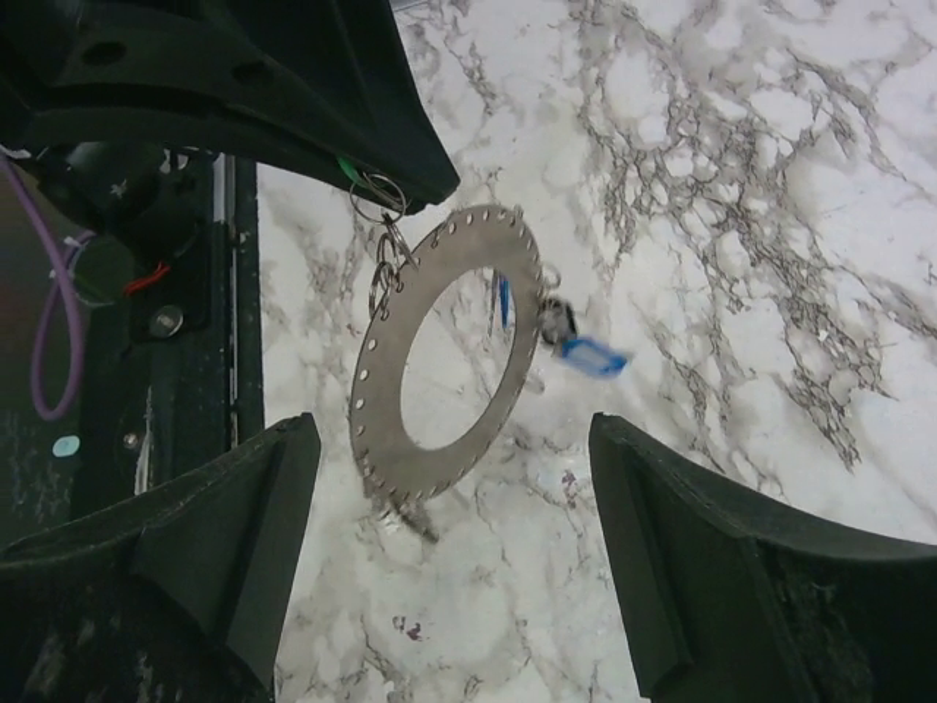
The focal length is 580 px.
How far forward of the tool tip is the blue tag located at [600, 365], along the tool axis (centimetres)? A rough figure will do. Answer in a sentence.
Along where the gripper points, the separation between its tips and the blue tag located at [600, 365] is 17 cm.
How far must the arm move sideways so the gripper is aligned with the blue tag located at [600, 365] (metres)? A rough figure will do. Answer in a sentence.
The horizontal offset in the image from the tool tip to the blue tag located at [600, 365] is 0.10 m right.
